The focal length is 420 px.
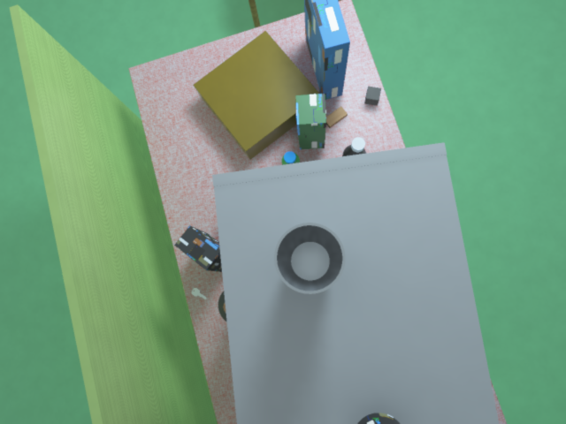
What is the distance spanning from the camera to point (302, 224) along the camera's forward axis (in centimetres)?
46.9

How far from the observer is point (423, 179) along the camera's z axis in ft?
1.788

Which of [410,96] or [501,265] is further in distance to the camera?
[410,96]

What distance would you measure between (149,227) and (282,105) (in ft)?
1.949

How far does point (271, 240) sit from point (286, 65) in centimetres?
76.2

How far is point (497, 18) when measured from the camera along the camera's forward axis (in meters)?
2.071

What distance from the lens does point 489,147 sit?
6.471 feet

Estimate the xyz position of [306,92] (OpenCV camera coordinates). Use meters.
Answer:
(0.064, -0.326, 1.151)

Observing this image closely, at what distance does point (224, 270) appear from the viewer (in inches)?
21.45

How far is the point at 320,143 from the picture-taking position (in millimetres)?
1165

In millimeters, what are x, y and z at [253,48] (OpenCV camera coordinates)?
(-83, -458, 1184)

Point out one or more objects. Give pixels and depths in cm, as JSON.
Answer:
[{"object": "box", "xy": [256, 94], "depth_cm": 116.1}, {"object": "block", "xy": [372, 95], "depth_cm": 118.3}, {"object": "cup", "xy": [309, 258], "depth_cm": 53.5}]

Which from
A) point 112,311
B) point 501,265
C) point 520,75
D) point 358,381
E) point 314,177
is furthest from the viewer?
point 520,75

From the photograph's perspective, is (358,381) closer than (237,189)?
Yes

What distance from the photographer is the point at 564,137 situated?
1.954 metres

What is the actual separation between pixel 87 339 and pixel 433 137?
1.709 m

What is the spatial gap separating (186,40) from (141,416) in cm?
182.6

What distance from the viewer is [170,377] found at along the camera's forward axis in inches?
46.36
